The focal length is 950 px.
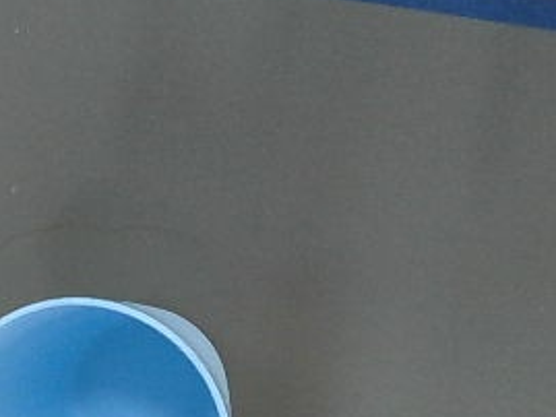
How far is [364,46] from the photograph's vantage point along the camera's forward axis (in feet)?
1.025

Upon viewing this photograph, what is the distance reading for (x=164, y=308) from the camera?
316 millimetres

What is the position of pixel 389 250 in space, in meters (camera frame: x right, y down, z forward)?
(0.036, 0.014, 0.312)

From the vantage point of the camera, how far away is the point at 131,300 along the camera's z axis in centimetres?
31.7

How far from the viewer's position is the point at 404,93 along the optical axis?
312 millimetres

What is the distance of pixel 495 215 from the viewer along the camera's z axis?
31.0 centimetres

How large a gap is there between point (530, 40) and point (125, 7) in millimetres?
130

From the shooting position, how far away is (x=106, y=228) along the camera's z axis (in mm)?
317

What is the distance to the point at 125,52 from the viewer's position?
0.316m

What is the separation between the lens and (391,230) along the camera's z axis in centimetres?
31.2

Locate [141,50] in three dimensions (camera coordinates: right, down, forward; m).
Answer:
(-0.045, -0.052, 0.316)

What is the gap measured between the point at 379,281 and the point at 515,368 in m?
0.051

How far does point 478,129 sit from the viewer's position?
311 mm

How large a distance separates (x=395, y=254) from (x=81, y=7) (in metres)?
0.132

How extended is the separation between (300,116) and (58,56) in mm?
83

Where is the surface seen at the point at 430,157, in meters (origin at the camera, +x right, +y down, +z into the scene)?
(0.048, -0.016, 0.311)

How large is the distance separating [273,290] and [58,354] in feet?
0.240

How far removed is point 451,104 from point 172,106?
0.295ft
